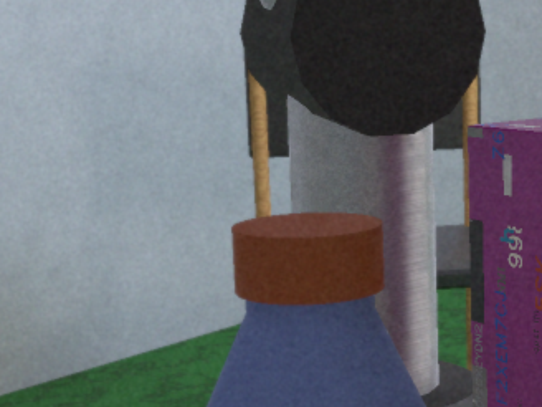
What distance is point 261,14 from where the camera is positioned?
597mm

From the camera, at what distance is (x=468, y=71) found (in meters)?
0.57

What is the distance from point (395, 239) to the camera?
1.911 ft

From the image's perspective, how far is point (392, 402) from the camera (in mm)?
262

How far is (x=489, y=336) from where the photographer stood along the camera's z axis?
20.80 inches

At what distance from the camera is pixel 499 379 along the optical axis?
1.725 feet
